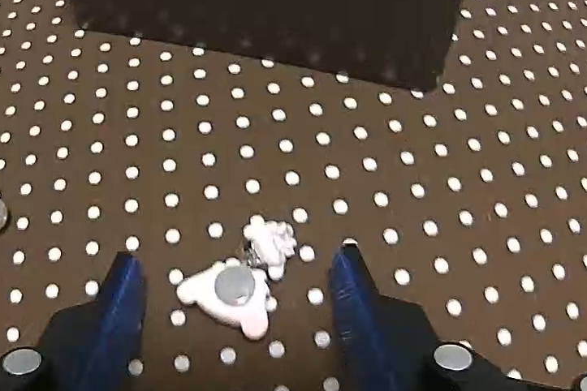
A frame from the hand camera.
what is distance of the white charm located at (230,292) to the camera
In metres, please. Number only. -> 0.119
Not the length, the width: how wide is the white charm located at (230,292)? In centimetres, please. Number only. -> 2.0
